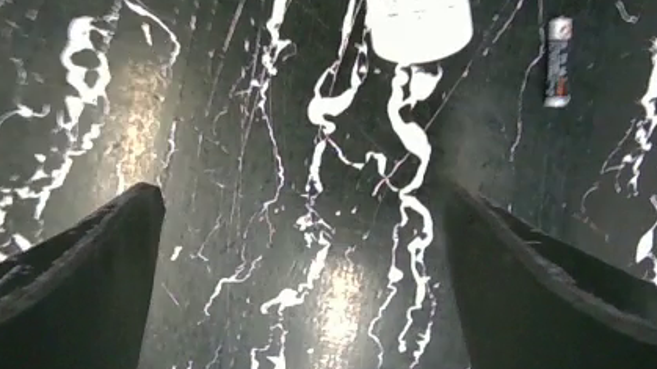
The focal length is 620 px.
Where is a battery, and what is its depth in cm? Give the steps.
Pixel: (560, 29)
Edge pixels: (556, 107), (560, 18)
Apparent span = √((560 - 556)² + (107 - 18)²) = 89 px
Actual span ≈ 4.3 cm
Distance from the camera = focal length · actual span / apparent span = 620 · 4.3 / 89 = 30.0 cm
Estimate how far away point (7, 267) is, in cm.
9.5
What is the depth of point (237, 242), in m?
0.320
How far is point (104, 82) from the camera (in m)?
0.320
